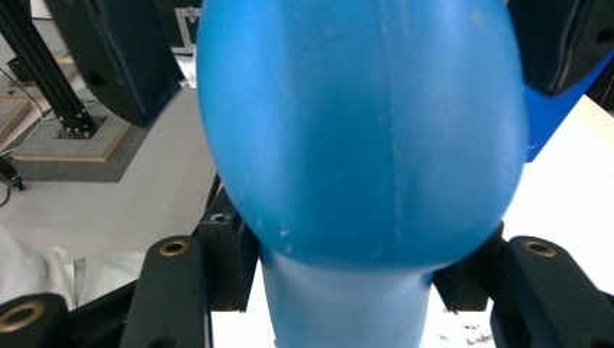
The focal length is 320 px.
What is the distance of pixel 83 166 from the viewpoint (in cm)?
133.2

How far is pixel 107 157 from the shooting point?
1.367 metres

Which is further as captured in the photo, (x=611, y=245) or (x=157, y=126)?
(x=157, y=126)

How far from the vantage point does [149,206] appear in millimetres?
1176

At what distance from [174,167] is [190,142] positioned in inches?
6.33

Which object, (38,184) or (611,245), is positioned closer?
(611,245)

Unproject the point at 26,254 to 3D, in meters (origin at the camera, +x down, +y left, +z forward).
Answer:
(0.092, 0.318, 0.356)

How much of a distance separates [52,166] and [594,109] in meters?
1.760

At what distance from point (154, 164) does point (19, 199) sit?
499 mm

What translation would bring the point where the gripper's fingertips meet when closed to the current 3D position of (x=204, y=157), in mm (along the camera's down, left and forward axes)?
(-76, 448, 1251)

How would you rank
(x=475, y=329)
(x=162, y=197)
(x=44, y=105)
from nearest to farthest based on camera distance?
(x=475, y=329) < (x=162, y=197) < (x=44, y=105)

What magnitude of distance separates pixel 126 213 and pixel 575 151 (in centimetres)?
127.4

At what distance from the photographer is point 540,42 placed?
6.3cm

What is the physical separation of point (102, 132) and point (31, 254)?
1311mm

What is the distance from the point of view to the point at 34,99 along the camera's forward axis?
5.467ft

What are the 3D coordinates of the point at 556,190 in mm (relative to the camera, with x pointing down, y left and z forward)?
(20, -292, 364)

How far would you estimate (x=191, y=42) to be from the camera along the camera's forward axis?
1.777 meters

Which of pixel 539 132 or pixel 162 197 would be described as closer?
pixel 539 132

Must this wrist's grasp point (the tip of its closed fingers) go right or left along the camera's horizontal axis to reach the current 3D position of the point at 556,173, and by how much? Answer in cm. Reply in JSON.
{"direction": "right", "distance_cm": 30.0}

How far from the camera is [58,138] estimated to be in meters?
1.440

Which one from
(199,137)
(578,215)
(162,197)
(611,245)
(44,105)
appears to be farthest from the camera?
(44,105)

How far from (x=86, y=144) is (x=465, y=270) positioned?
169.5 cm

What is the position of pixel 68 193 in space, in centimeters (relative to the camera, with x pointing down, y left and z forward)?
(7.9, 93.3, 122.6)

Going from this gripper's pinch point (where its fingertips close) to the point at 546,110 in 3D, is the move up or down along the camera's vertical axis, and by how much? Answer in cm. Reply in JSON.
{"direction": "up", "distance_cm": 7.4}

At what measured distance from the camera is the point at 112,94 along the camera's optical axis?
65 mm

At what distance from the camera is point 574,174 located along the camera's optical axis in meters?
0.382

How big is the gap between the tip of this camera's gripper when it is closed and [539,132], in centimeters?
36.4
